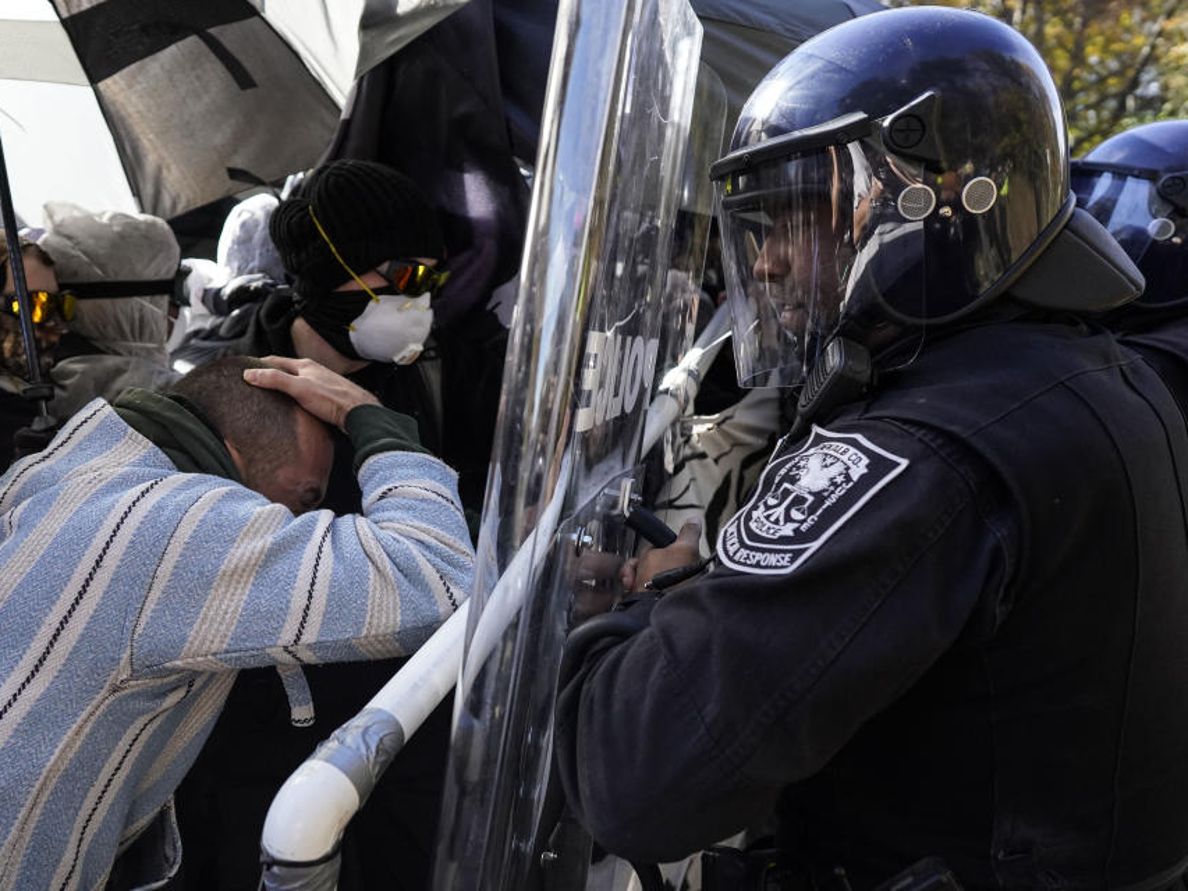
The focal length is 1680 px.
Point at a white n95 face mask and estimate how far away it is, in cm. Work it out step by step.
Location: (393, 329)
Edges: (353, 348), (431, 309)
Size in the image = sqrt((431 - 353)**2 + (348 - 309)**2) = 87 px
Physical size ~ 11.9 cm
Distance = focal length * physical size / size in the image = 1680 * 11.9 / 87 = 229.8 cm
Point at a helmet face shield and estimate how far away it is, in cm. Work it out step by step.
Location: (818, 254)
Edges: (740, 382), (887, 156)
Size in the image = sqrt((887 - 740)**2 + (382 - 156)**2) = 270 px
Physical size ~ 23.8 cm
Distance = focal length * physical size / size in the image = 1680 * 23.8 / 270 = 148.1 cm
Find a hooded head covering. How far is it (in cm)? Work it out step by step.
Location: (113, 316)
Edges: (110, 210), (113, 397)
Size in the image = sqrt((113 - 110)**2 + (397 - 210)**2) = 187 px
Physical size ~ 26.5 cm
Distance = focal length * physical size / size in the image = 1680 * 26.5 / 187 = 238.1 cm
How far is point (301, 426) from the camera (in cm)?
175.2
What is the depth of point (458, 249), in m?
2.48
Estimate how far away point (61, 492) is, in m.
1.50
